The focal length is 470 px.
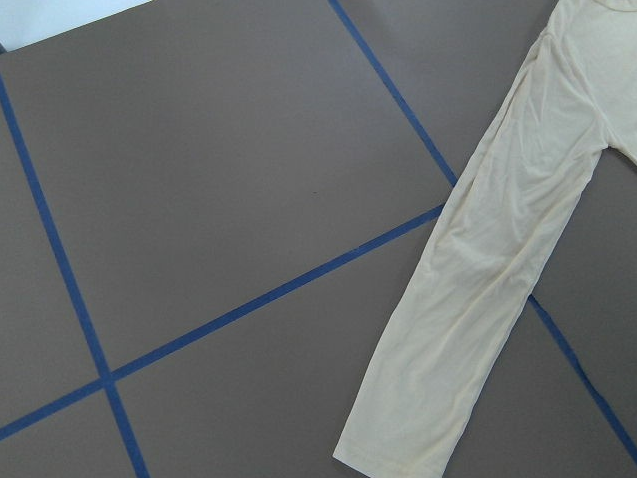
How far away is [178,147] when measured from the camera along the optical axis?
50.9 cm

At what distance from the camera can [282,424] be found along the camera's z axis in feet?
1.39

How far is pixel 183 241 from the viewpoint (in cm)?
47.5

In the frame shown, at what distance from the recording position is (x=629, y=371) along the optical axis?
45.4cm

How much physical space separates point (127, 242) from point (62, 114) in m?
0.17

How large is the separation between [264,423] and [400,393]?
0.13 m

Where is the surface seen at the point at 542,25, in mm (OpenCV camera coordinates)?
(286, -273, 594)

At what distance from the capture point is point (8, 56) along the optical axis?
53.5 cm

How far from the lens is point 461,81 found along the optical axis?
21.91 inches

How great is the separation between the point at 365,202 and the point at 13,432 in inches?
15.54

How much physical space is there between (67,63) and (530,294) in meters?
0.57

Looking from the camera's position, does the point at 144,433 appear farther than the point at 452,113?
No

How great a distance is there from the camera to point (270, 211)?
491mm

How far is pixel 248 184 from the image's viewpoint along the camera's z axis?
1.637ft

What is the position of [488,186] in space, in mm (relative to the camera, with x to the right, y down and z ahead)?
(186, -57, 509)

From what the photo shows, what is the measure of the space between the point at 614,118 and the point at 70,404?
0.66m

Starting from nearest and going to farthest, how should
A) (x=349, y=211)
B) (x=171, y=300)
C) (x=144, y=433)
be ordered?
(x=144, y=433) → (x=171, y=300) → (x=349, y=211)

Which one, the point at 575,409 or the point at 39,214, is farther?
the point at 39,214

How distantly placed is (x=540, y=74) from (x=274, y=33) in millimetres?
325

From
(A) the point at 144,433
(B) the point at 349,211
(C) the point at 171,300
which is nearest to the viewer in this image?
(A) the point at 144,433

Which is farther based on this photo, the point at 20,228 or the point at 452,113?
the point at 452,113

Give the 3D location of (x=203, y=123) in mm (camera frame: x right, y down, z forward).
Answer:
(-128, -129, 520)

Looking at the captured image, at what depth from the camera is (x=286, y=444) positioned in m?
0.42
